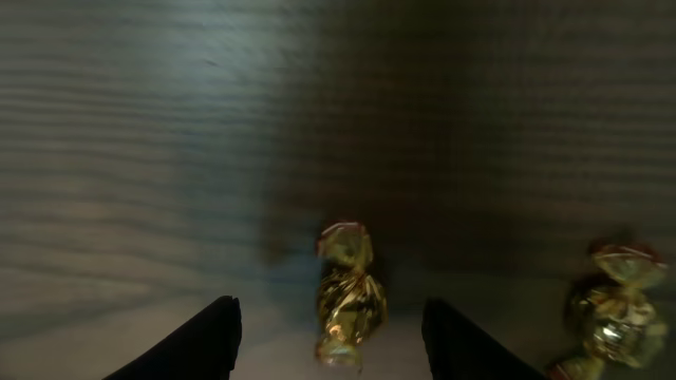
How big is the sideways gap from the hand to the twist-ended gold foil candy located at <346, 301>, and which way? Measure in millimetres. 2 millimeters right
